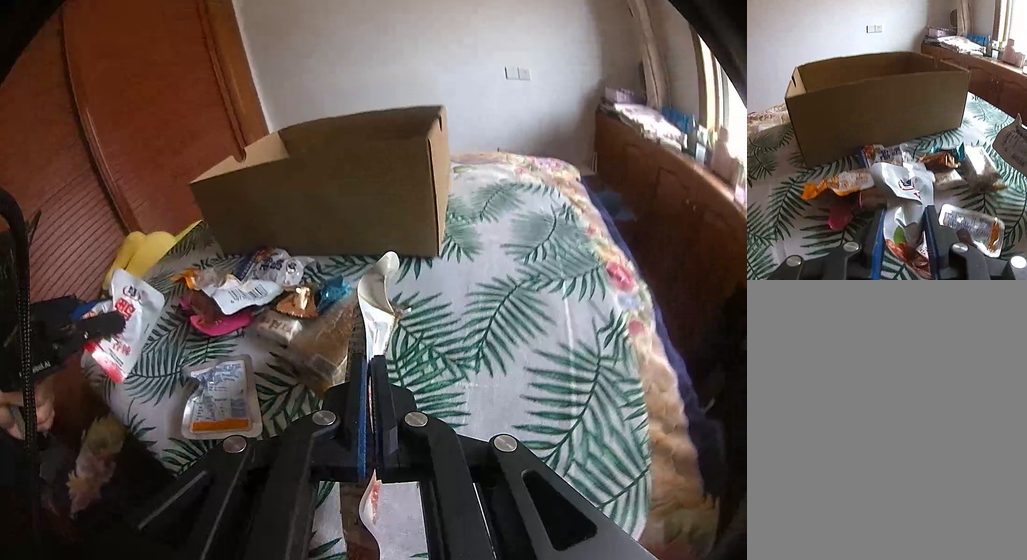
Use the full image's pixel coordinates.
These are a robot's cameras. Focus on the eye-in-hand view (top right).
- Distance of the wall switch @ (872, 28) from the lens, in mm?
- Close to 1878 mm.
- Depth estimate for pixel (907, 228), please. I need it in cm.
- The camera is 10.2 cm from pixel (907, 228).
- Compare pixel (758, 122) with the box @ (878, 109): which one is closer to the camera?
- Pretty sure it's the box @ (878, 109).
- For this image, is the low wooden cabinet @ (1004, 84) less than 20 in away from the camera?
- nope
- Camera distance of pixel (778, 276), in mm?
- Approximately 49 mm.
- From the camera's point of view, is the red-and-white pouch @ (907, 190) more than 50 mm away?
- yep
